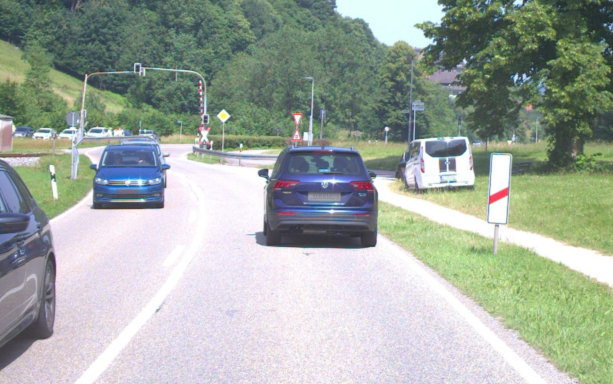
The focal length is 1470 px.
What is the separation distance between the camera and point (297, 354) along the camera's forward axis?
37.0 ft

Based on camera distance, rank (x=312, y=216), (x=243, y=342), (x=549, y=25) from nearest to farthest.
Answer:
(x=243, y=342) → (x=312, y=216) → (x=549, y=25)

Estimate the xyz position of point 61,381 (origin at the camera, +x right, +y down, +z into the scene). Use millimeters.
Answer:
(-1654, 1268, 9996)

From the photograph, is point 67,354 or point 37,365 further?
point 67,354

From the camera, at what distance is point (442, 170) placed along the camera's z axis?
49.2 meters

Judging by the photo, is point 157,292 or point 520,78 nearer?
point 157,292

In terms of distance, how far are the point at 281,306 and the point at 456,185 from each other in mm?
34933

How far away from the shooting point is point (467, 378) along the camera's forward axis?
10204mm

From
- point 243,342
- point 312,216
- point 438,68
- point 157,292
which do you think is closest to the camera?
point 243,342

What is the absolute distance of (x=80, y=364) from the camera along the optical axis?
10729mm

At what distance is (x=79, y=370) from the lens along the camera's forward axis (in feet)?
34.4

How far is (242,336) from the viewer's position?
1236 centimetres

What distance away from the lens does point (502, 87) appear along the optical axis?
61133 mm

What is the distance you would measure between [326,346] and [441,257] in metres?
9.65

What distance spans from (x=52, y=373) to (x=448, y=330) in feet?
13.3

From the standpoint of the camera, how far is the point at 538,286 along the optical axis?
55.0 feet

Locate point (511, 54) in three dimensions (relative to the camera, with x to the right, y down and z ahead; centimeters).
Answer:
(823, -548, 5895)

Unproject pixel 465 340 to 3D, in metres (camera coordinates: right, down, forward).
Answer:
(1.33, 1.23, 12.27)

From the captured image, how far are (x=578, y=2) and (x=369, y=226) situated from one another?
42979 mm

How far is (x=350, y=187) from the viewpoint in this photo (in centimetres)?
2270

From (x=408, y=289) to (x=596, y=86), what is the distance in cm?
4116

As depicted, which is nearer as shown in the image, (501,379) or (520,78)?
(501,379)

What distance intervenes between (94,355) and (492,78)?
51451mm
